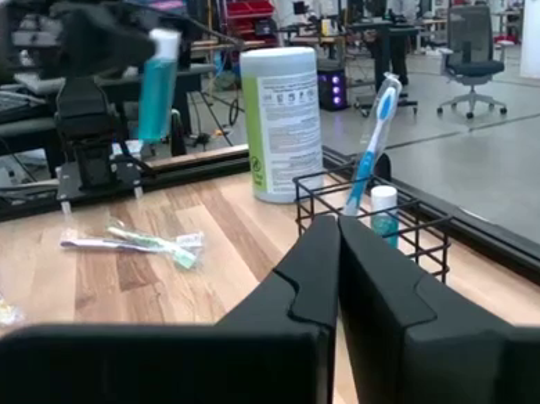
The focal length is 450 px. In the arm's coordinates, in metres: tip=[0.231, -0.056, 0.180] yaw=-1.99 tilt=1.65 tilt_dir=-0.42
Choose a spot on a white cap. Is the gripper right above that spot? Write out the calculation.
White cap: at (384, 194)
Where the gripper would land: below the picture
Offset right in the picture ≈ 0.062 m
Offset up in the picture ≈ 0.276 m
Picture right, in the arm's axes = (cos(yaw), sin(yaw)) = (cos(-1.99), sin(-1.99)) = (-0.407, -0.913)
Picture up, in the arm's axes = (-sin(yaw), cos(yaw)) = (0.913, -0.407)
Move = offset right * picture right + offset up * picture up = 0.062 * (-0.407, -0.913) + 0.276 * (0.913, -0.407) = (0.227, -0.169) m
Goal = tip + move = (0.231, -0.056) + (0.227, -0.169) = (0.458, -0.225) m
Distance to move = sqrt(0.227^2 + (-0.169)^2) = 0.283 m
Lined up (within 0.02 m)? 0.283 >= 0.02, so no
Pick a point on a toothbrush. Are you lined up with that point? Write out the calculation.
Toothbrush: at (369, 155)
Where the gripper would land: below the picture
Offset right in the picture ≈ 0.056 m
Offset up in the picture ≈ 0.322 m
Picture right, in the arm's axes = (cos(yaw), sin(yaw)) = (cos(-1.99), sin(-1.99)) = (-0.407, -0.913)
Picture up, in the arm's axes = (-sin(yaw), cos(yaw)) = (0.913, -0.407)
Move = offset right * picture right + offset up * picture up = 0.056 * (-0.407, -0.913) + 0.322 * (0.913, -0.407) = (0.271, -0.182) m
Goal = tip + move = (0.231, -0.056) + (0.271, -0.182) = (0.502, -0.238) m
Distance to move = sqrt(0.271^2 + (-0.182)^2) = 0.326 m
Lined up (within 0.02 m)? 0.326 >= 0.02, so no
